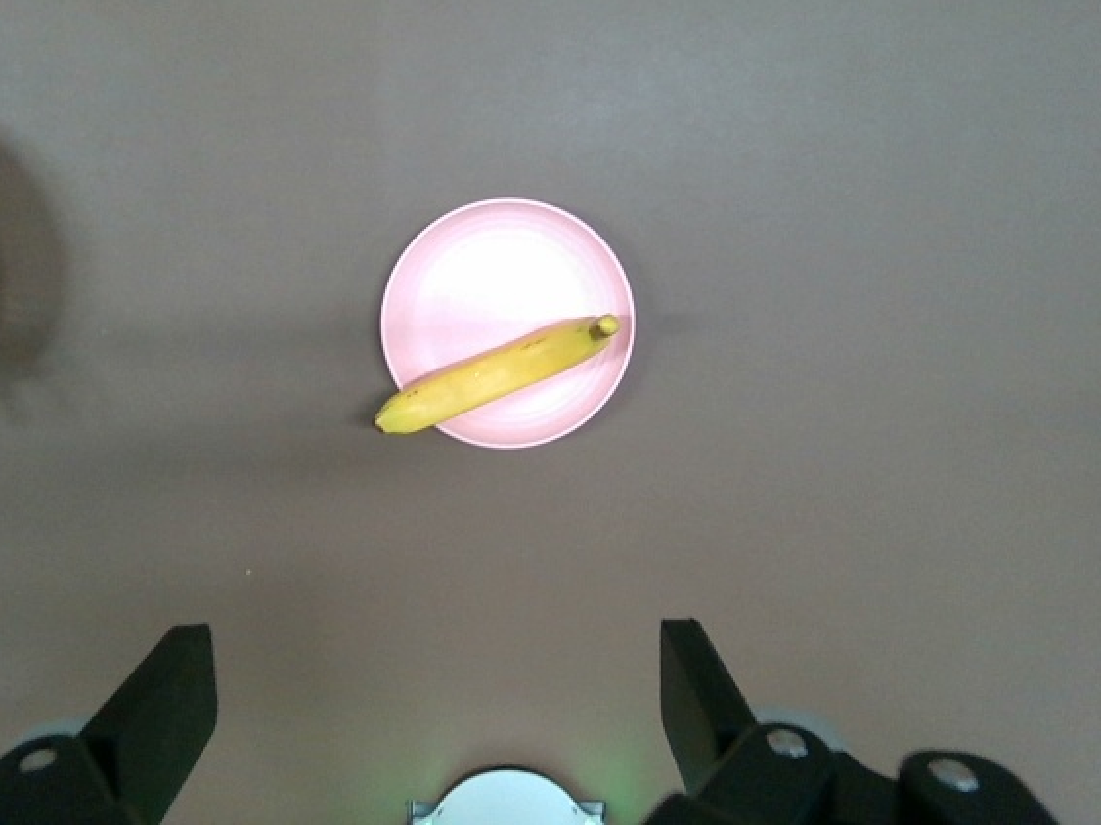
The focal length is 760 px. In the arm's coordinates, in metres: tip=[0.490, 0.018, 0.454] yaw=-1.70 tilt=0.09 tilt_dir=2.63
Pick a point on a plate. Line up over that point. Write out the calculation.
Plate: pixel (495, 268)
Spot straight below the gripper: (487, 322)
Gap right in the image: about 0.007 m
Gap up in the image: about 0.042 m
Image right, in the arm's axes = (cos(yaw), sin(yaw)) = (cos(-1.70), sin(-1.70)) = (-0.129, -0.992)
Image up, in the arm's axes = (-sin(yaw), cos(yaw)) = (0.992, -0.129)
Move = gap right * image right + gap up * image up = 0.007 * (-0.129, -0.992) + 0.042 * (0.992, -0.129) = (0.041, -0.012) m
Goal = tip + move = (0.490, 0.018) + (0.041, -0.012) = (0.531, 0.006) m
Distance to move = sqrt(0.041^2 + (-0.012)^2) = 0.043 m
Lined up before the move (within 0.02 m)? 0.043 >= 0.02, so no
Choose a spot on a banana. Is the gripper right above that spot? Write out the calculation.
Banana: pixel (495, 376)
Spot straight below the gripper: (487, 322)
Gap right in the image: about 0.006 m
Gap up in the image: about -0.034 m
Image right, in the arm's axes = (cos(yaw), sin(yaw)) = (cos(-1.70), sin(-1.70)) = (-0.129, -0.992)
Image up, in the arm's axes = (-sin(yaw), cos(yaw)) = (0.992, -0.129)
Move = gap right * image right + gap up * image up = 0.006 * (-0.129, -0.992) + (-0.034) * (0.992, -0.129) = (-0.035, -0.002) m
Goal = tip + move = (0.490, 0.018) + (-0.035, -0.002) = (0.455, 0.016) m
Distance to move = sqrt((-0.035)^2 + (-0.002)^2) = 0.035 m
Lined up (within 0.02 m)? 0.035 >= 0.02, so no
